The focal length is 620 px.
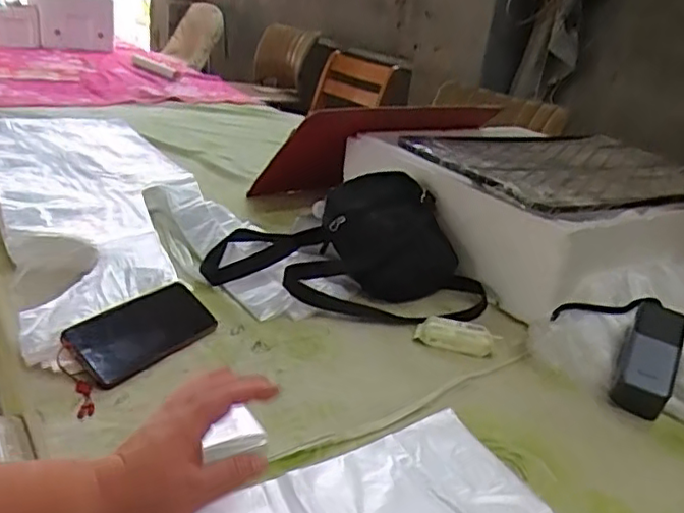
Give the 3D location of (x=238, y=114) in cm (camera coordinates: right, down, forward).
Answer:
(-26.9, -36.9, 162.6)

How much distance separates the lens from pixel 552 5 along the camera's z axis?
2129mm

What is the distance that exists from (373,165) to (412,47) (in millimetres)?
1915

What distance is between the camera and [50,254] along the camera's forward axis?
0.787 m

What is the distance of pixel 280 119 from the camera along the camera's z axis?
1.628 meters

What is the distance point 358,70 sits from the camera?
2244 millimetres

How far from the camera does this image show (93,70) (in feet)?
6.536

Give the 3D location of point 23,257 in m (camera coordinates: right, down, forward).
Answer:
(-0.410, 0.001, 0.806)

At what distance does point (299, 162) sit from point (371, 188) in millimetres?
251

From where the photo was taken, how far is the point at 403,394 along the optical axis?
2.179ft

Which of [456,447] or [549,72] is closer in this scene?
[456,447]

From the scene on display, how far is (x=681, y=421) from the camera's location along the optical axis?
66.8 cm

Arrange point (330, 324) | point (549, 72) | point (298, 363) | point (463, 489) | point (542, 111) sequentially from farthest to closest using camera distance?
point (549, 72), point (542, 111), point (330, 324), point (298, 363), point (463, 489)

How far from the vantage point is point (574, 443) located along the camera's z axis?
0.625 m

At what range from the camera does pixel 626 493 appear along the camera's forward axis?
1.884 feet

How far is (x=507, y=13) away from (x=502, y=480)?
210.4cm

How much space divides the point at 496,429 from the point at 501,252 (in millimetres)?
248

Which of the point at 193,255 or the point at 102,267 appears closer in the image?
the point at 102,267

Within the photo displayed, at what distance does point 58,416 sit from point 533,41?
2099 mm

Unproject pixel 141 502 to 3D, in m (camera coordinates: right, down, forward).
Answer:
(-0.128, 0.158, 0.401)

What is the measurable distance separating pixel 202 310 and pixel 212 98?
1.242 meters

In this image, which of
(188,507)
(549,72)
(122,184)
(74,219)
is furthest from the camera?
(549,72)

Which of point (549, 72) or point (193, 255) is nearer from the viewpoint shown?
point (193, 255)
